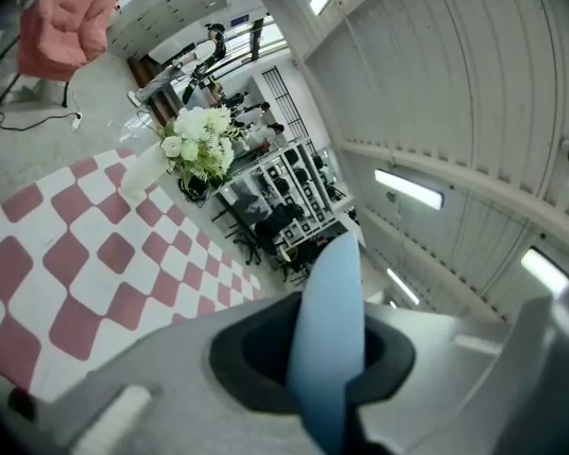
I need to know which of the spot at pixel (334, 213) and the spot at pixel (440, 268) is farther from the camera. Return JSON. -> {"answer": "spot at pixel (334, 213)"}
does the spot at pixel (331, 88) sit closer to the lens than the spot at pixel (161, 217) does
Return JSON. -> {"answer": false}
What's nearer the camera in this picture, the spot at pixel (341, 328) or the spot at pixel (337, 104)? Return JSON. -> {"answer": "spot at pixel (341, 328)"}
